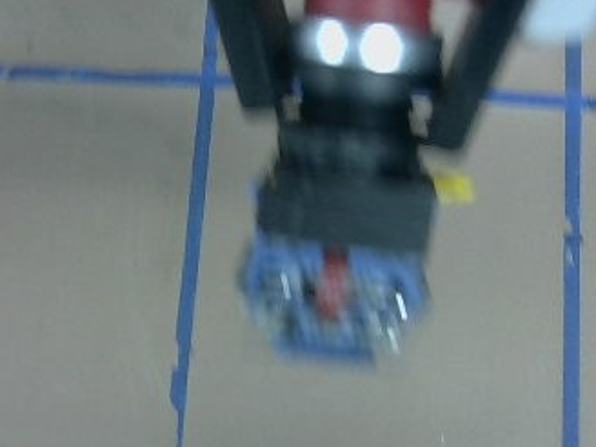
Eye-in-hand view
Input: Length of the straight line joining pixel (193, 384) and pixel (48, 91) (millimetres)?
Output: 214 mm
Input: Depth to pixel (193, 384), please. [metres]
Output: 0.512 m
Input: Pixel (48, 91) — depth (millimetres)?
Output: 558 mm
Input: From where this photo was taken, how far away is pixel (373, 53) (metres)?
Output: 0.211 m
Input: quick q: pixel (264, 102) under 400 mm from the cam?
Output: yes
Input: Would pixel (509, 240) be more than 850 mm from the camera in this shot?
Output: no
